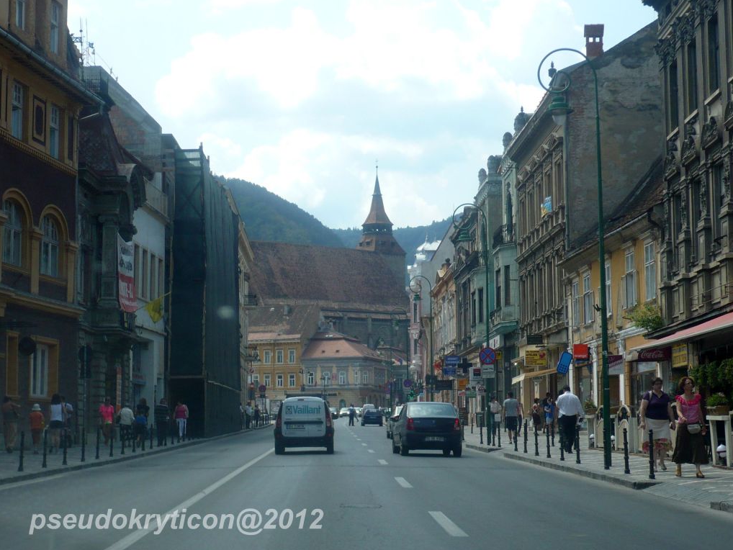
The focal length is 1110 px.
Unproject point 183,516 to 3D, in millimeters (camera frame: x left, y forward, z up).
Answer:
(2215, 13392, -2920)

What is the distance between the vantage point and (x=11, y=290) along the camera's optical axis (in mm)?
31038

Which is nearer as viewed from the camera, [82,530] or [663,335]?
[82,530]

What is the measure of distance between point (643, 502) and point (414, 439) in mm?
13960

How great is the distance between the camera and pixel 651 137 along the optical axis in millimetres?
43618

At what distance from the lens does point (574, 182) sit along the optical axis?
4359 centimetres

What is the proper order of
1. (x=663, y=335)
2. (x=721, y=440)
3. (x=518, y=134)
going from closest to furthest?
(x=721, y=440) → (x=663, y=335) → (x=518, y=134)

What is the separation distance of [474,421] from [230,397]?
15986 millimetres

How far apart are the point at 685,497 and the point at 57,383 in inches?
969

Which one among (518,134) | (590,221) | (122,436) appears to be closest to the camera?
(122,436)

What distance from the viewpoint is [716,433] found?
23.5 meters

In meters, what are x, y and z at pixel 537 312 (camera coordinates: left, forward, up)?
(-7.77, 50.34, -1.68)

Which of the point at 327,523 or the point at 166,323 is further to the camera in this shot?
the point at 166,323

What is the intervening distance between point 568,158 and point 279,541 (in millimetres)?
34609

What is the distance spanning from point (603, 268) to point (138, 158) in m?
34.2

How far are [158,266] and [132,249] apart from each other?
27.8 feet

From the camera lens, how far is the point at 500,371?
6162 centimetres

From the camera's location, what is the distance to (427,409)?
30280 millimetres

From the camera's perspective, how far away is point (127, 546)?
421 inches

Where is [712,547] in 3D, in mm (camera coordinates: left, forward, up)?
(-3425, 10967, -2698)

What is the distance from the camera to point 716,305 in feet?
82.1

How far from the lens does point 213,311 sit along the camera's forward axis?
58193mm

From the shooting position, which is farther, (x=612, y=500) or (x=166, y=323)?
(x=166, y=323)
